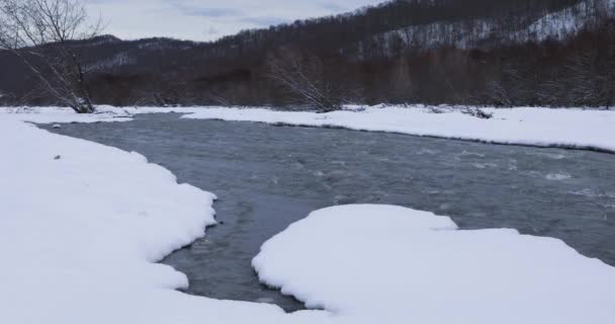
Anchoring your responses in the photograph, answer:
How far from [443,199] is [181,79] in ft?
170

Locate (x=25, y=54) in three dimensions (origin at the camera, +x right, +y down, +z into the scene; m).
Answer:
(-12.53, -4.79, 22.91)

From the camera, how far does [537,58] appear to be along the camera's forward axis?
33.9 meters

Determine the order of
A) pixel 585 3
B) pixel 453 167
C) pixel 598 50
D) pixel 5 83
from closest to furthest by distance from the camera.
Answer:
pixel 453 167 → pixel 598 50 → pixel 5 83 → pixel 585 3

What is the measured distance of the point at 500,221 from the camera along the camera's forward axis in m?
6.02

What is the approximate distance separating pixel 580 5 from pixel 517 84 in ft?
189

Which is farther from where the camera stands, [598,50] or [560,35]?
[560,35]

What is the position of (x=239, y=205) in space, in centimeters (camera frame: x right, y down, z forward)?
(-94, 59, 707)

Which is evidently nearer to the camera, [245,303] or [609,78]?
[245,303]

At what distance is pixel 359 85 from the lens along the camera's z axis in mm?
39125

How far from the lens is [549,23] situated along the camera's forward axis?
7138 cm

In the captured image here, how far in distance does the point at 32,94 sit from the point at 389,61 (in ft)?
107

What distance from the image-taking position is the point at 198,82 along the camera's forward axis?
55031 millimetres

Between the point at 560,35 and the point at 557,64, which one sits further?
the point at 560,35

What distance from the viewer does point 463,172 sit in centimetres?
911

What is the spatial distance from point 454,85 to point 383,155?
29561mm

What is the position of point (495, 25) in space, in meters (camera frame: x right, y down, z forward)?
(27.64, -20.04, 75.88)

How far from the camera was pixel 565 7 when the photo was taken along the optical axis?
77875 millimetres

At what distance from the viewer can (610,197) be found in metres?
7.13

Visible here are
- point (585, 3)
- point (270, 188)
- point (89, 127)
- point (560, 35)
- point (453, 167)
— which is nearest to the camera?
point (270, 188)

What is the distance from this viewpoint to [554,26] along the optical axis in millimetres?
69062

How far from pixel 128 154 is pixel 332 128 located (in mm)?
8793

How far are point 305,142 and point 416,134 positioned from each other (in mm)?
3378
